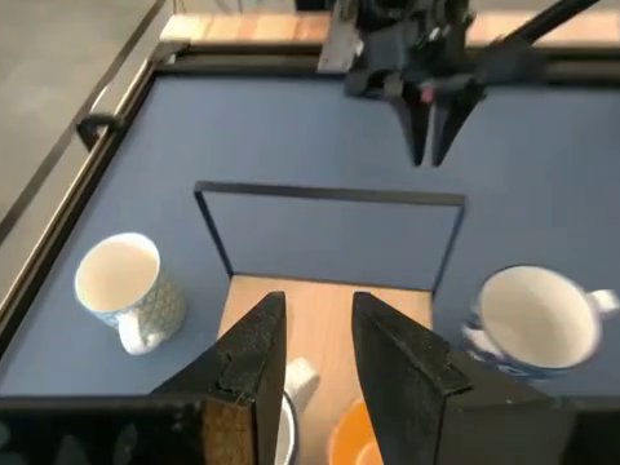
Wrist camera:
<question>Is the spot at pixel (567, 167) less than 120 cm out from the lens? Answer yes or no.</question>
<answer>Yes</answer>
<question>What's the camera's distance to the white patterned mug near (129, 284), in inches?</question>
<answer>The camera is 15.8 in from the white patterned mug near (129, 284).</answer>
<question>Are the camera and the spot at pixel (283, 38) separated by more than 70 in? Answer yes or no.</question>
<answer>No</answer>
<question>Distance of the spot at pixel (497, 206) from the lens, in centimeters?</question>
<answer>Depth: 50.4 cm.</answer>
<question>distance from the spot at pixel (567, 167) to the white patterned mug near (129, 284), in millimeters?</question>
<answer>It's about 523 mm.</answer>
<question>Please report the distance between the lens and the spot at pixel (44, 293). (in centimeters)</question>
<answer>48.5 cm or so.</answer>
